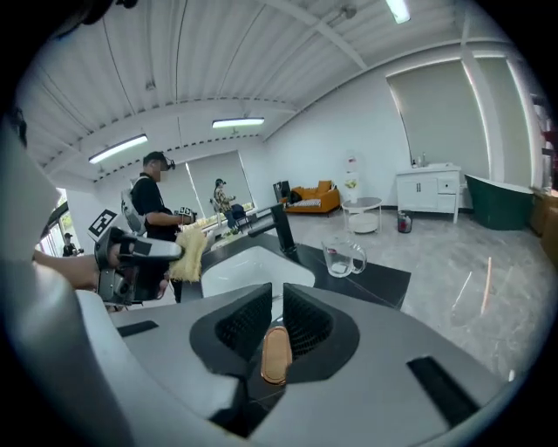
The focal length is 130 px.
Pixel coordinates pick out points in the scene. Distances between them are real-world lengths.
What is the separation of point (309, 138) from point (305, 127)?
0.323 meters

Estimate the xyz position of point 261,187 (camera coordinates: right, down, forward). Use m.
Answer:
(-0.611, -1.158, 4.513)

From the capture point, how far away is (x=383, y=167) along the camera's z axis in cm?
203.5

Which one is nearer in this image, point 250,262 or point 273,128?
point 250,262

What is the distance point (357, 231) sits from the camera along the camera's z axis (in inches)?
70.75

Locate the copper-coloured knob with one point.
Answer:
(276,355)

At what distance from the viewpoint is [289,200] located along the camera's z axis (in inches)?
141.00

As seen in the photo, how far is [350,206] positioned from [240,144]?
398.6 centimetres

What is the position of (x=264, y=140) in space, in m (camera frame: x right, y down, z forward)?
(-0.498, -2.863, 4.271)

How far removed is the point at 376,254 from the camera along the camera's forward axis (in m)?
1.293

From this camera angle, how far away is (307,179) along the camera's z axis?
11.946 feet

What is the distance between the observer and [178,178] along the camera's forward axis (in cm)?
326.7

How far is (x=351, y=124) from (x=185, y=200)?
4.703 meters

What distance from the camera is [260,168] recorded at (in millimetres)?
4429

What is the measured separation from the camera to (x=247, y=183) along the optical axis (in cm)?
436.9

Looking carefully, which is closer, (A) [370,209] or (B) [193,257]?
(B) [193,257]

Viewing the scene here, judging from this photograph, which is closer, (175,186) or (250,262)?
(250,262)

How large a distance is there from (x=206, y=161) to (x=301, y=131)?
9.753ft
